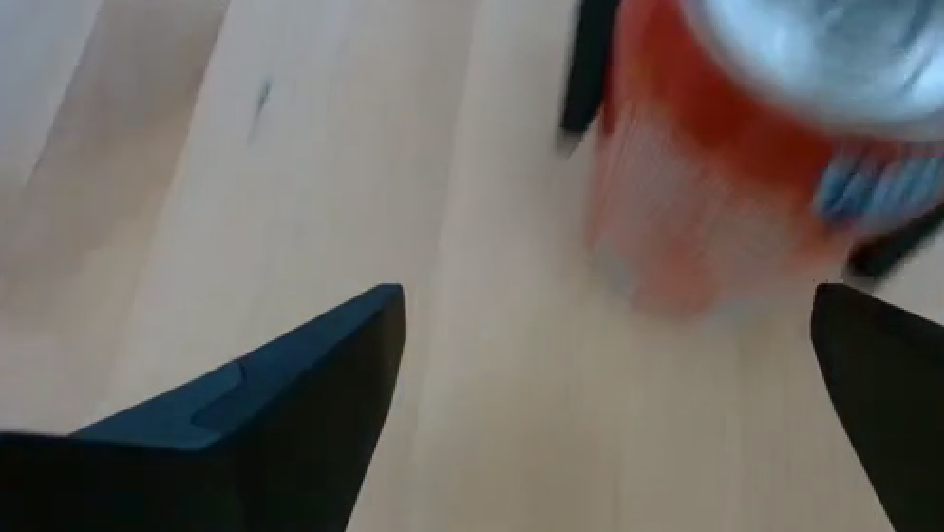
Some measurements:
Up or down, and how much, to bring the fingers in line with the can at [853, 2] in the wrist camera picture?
52 millimetres up
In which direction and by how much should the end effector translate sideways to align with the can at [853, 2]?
34 millimetres right
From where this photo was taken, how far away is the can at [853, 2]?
88 millimetres
